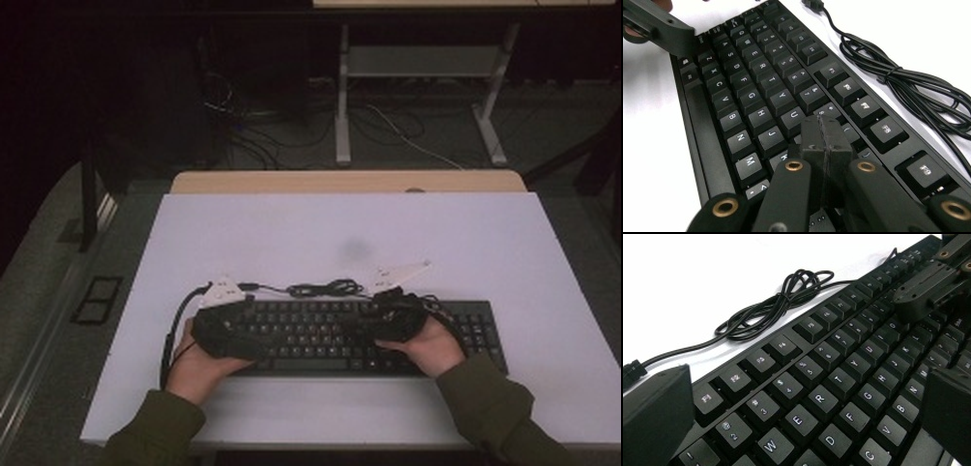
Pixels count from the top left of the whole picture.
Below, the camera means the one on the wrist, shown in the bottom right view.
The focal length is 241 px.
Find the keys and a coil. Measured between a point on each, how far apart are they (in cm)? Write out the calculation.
Keys: at (817, 409), depth: about 13.2 cm
Coil: at (783, 304), depth: about 19.5 cm
Gap in the image plane: about 7.4 cm
Depth gap = 19.5 - 13.2 = 6.3 cm
Total distance = sqrt(gap in the image plane^2 + depth gap^2) = sqrt(7.4^2 + 6.3^2) = 9.7 cm
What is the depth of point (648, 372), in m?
0.149
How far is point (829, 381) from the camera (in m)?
0.144
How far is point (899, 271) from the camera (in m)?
0.240
